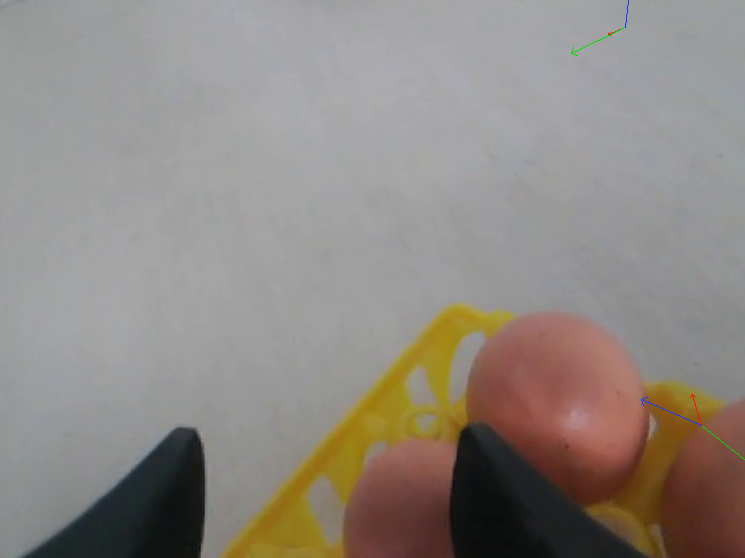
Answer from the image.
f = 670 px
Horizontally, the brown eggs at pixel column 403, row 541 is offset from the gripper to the right.
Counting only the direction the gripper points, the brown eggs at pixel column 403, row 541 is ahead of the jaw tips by 9 mm.
